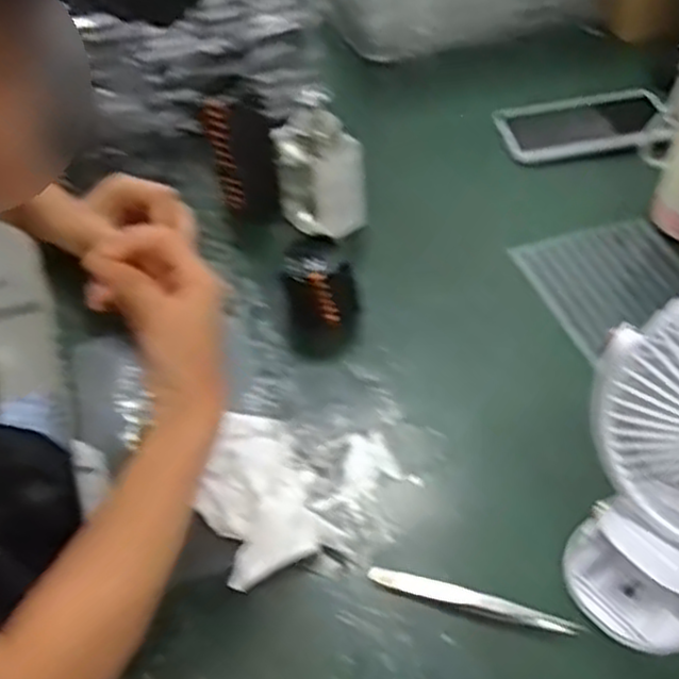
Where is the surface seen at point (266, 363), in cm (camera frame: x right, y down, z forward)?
(-5.3, 2.0, 63.2)

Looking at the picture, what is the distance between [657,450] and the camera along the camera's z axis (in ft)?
1.366

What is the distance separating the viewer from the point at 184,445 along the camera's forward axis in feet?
1.664

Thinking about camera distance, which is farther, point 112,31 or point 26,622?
point 112,31

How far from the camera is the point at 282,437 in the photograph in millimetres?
581

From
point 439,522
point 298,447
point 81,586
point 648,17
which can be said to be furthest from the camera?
point 648,17

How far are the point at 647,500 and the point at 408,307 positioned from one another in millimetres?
306

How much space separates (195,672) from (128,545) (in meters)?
0.083

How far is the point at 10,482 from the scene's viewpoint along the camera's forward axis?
72.5 cm

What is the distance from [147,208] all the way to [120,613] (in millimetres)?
313

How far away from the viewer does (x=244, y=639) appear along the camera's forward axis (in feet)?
1.569

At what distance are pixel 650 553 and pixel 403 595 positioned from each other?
150 millimetres

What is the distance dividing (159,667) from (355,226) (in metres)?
0.417

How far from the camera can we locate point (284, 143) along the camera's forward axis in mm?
749

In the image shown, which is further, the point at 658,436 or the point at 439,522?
the point at 439,522

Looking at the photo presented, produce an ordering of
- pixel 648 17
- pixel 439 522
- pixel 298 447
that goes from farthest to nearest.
pixel 648 17
pixel 298 447
pixel 439 522

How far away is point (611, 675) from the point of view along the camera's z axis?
1.450 feet

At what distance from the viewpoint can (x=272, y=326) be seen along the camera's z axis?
0.658 meters

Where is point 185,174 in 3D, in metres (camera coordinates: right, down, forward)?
(-0.148, -0.159, 0.858)

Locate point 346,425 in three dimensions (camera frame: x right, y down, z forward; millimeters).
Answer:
(6, 63, 589)

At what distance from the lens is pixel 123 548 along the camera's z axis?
474 millimetres

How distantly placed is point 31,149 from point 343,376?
0.253m
